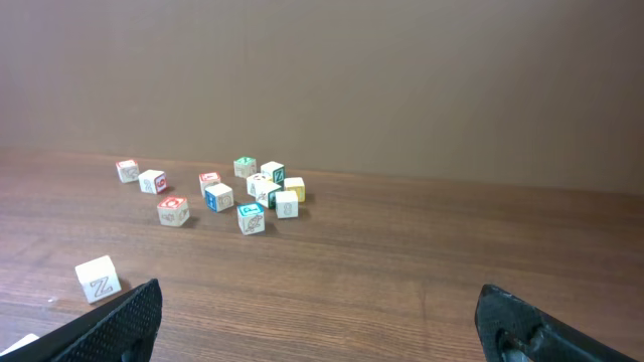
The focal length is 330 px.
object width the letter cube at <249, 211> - 32 millimetres
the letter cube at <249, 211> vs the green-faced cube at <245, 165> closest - The letter cube
